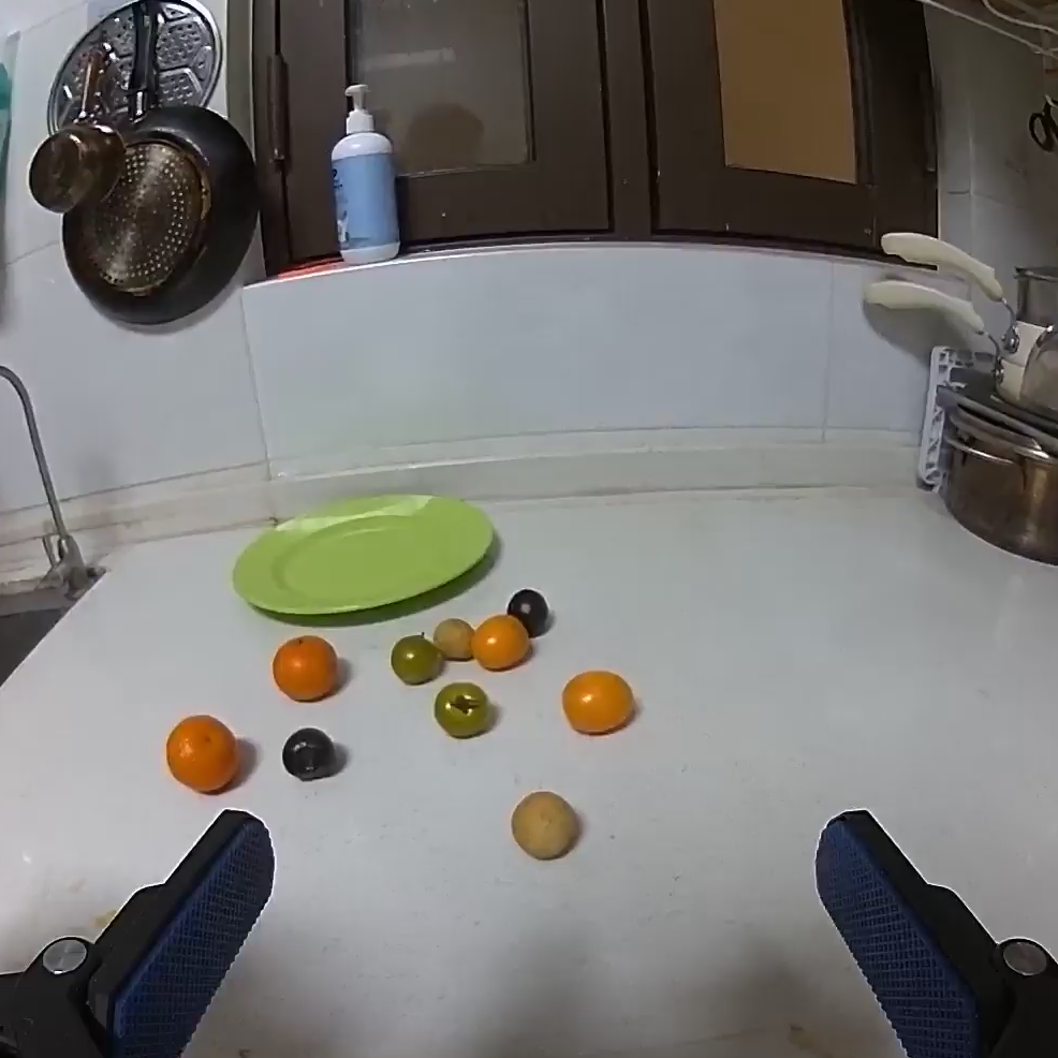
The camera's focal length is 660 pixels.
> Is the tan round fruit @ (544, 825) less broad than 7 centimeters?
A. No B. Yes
B. Yes
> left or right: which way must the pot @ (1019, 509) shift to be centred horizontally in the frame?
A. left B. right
A. left
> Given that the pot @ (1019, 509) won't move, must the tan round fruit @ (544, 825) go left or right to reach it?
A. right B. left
A. right
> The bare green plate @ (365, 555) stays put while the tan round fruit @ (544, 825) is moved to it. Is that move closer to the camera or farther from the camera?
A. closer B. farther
B. farther
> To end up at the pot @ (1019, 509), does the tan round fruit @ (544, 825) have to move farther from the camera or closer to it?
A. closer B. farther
B. farther
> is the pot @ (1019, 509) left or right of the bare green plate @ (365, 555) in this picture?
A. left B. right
B. right
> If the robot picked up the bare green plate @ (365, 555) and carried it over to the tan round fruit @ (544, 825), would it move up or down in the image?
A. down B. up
A. down
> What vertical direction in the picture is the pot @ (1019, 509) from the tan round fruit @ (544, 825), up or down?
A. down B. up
B. up
